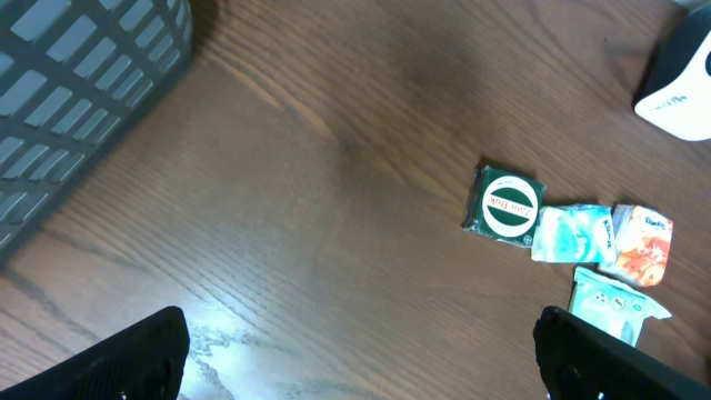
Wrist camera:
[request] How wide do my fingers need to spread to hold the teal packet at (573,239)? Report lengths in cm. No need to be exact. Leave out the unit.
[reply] 7
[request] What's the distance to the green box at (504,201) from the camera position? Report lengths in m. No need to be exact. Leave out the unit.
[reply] 0.33
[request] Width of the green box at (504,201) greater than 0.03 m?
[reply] Yes
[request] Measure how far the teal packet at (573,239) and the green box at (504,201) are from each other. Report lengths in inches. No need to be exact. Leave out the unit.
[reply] 3
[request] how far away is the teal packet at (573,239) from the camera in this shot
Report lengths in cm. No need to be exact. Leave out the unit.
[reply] 33
